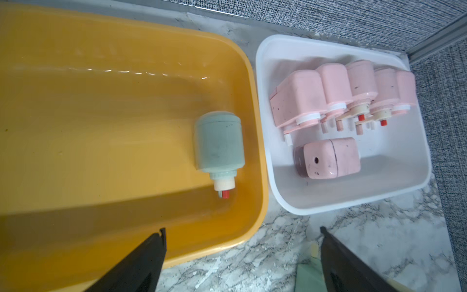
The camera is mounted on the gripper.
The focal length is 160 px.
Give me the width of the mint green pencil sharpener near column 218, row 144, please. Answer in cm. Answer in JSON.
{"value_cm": 5.7}

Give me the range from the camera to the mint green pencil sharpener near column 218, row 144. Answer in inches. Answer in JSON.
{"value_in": 6.9}

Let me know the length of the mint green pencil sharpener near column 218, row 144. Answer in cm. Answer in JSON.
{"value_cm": 9.5}

